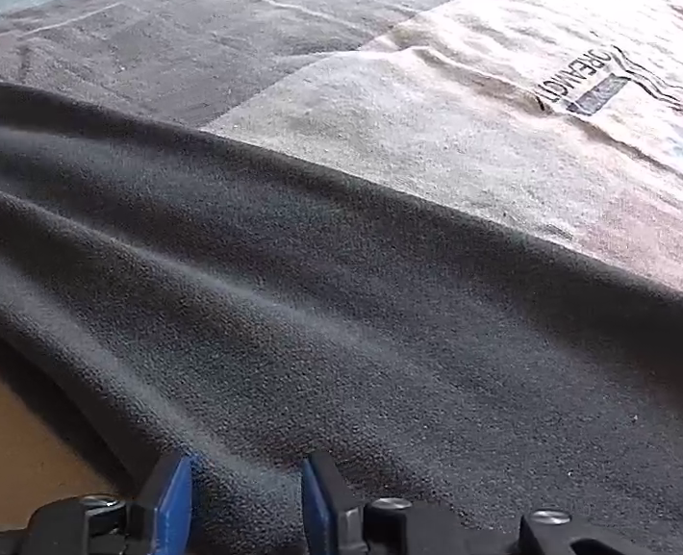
What depth does the camera see the dark grey fleece garment at pixel x=369, y=319 at?
A) 34 cm
B) 23 cm
Answer: B)
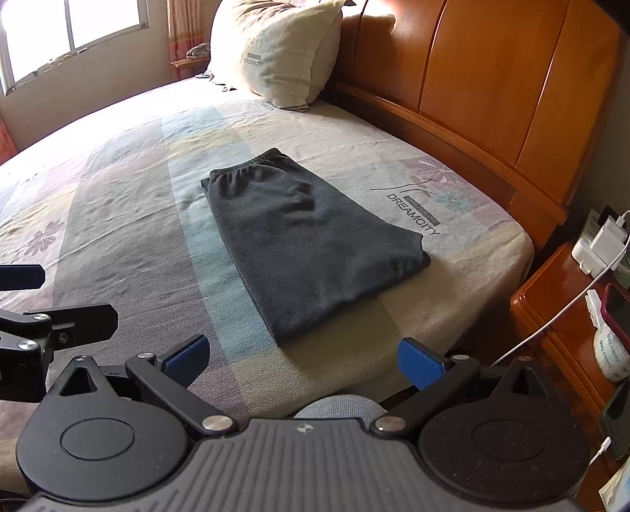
What depth does the camera see the nightstand at pixel x=551, y=307 at?
A) 8 cm
B) 48 cm
C) 15 cm
D) 27 cm
Answer: D)
